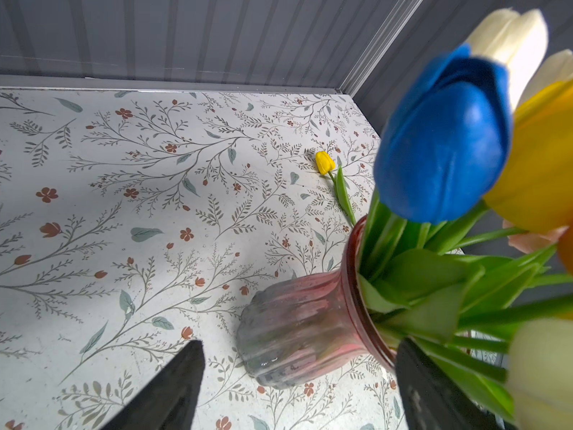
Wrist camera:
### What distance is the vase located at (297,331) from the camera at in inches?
7.7

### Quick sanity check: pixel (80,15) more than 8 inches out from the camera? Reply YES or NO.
YES.

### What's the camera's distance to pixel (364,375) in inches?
13.2

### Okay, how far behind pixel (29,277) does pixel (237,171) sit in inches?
6.3

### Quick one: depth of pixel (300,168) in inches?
18.3

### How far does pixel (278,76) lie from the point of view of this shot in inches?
21.9

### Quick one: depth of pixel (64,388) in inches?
8.4

